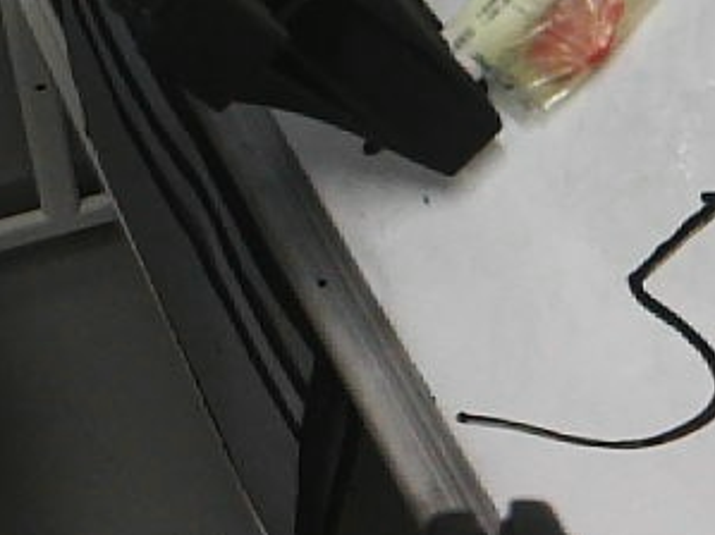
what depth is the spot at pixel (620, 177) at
Close to 0.293 m.
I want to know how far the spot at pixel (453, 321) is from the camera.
The spot at pixel (453, 321) sits about 0.317 m away.
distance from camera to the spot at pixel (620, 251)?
Approximately 0.290 m.
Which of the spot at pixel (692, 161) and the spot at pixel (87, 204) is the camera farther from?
The spot at pixel (87, 204) is more distant.
